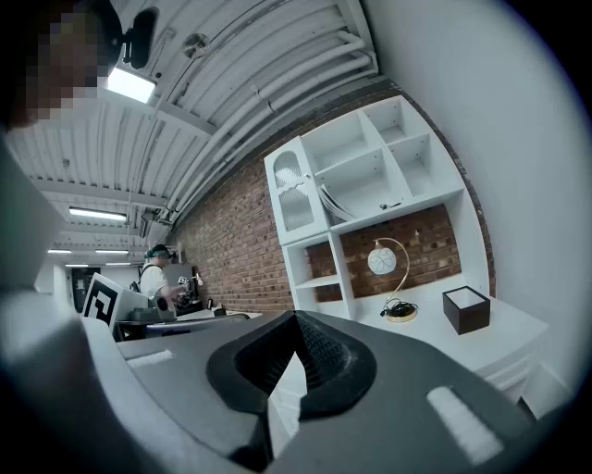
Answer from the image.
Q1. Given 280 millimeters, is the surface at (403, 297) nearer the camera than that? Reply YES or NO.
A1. NO

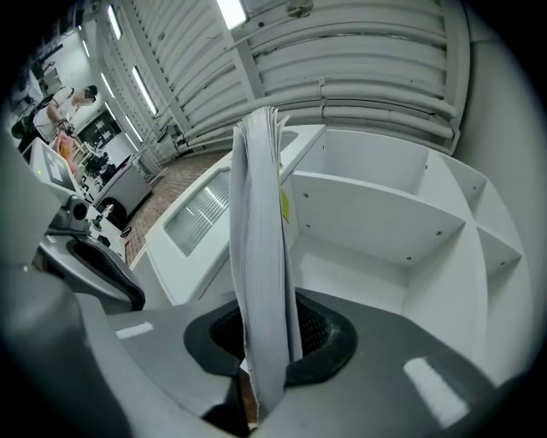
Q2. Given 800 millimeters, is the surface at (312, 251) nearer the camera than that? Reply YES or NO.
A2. YES

